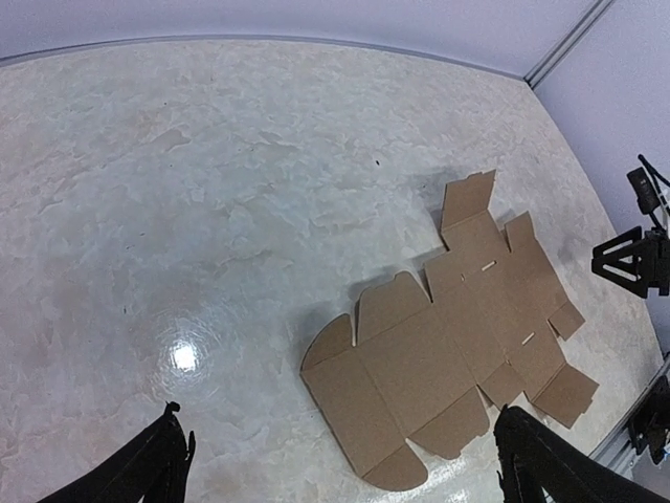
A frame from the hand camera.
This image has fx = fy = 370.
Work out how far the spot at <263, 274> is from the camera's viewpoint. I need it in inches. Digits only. 13.1
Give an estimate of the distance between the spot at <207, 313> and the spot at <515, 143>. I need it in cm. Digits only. 57.2
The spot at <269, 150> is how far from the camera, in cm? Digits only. 39.6
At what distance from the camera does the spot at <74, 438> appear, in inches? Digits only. 8.5
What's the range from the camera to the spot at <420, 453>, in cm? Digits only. 30.7
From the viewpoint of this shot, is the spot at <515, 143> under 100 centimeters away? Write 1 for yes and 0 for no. 1
